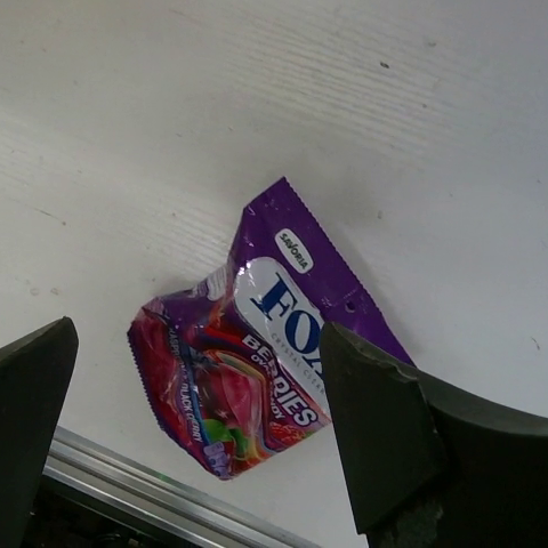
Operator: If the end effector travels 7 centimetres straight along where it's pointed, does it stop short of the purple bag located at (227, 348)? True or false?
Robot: false
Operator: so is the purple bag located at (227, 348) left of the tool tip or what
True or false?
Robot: false
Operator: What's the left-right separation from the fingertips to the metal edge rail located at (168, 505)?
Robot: 3.0 centimetres left.
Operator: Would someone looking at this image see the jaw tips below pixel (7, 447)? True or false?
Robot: False.
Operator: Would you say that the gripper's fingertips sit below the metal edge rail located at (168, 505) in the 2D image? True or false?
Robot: False.
